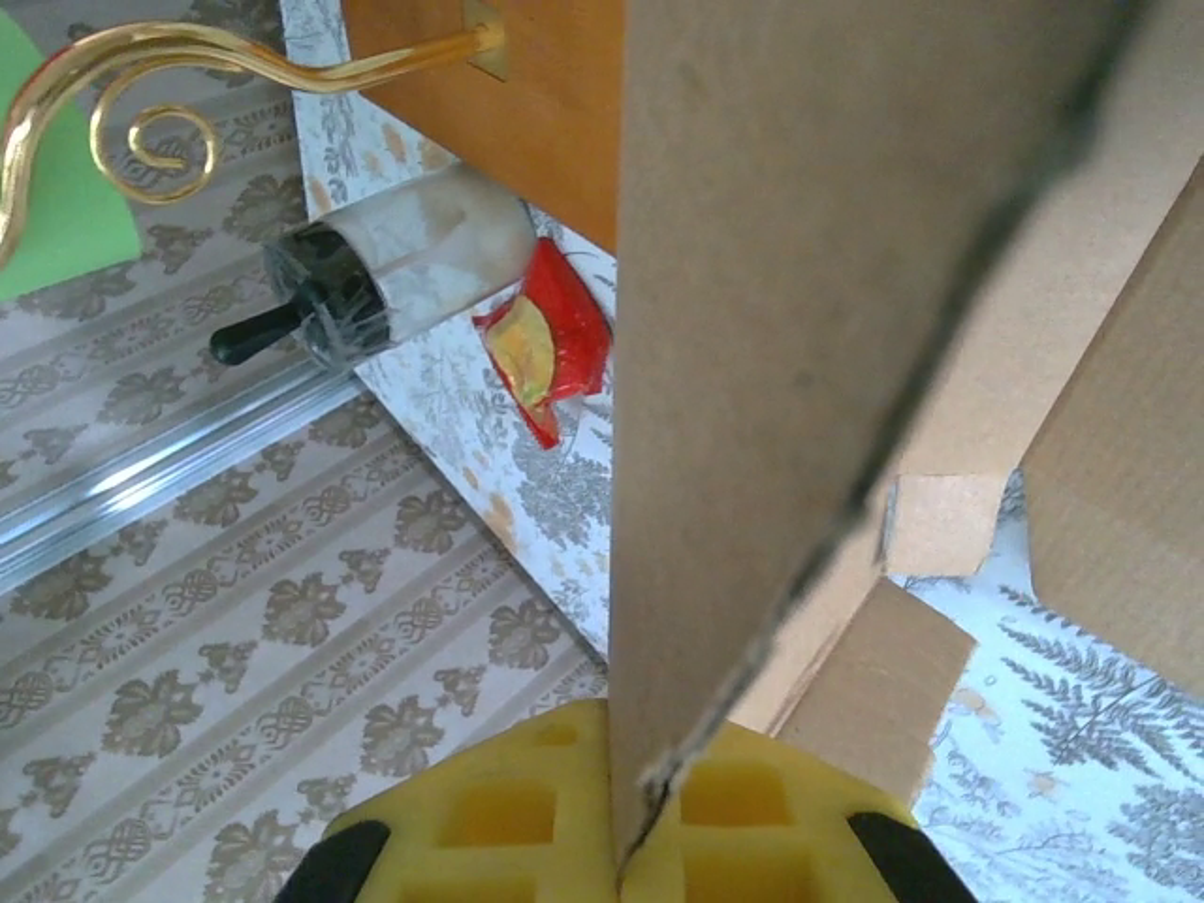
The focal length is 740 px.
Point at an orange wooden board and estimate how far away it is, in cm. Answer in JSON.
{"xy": [537, 130], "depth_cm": 28.7}
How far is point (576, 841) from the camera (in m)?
0.060
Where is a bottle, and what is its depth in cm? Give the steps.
Location: (390, 264)
Opposite edges: (334, 210), (398, 343)
Size in the image = sqrt((398 - 334)**2 + (343 - 210)**2) = 148 px
Real size ~ 6.1 cm
Depth = focal length * real size / size in the image = 740 * 6.1 / 148 = 30.5 cm
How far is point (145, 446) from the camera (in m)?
0.640
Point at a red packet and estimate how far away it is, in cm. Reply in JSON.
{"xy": [546, 339], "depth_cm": 34.4}
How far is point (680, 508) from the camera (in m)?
0.060
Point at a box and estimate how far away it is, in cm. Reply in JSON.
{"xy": [1114, 461], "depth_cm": 19.7}
